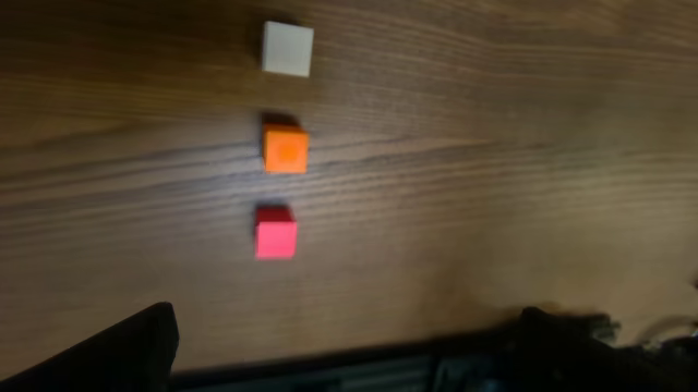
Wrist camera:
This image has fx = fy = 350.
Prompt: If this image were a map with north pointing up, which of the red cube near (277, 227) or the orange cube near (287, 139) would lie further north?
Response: the orange cube

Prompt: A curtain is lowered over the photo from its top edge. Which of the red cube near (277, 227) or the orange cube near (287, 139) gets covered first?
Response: the orange cube

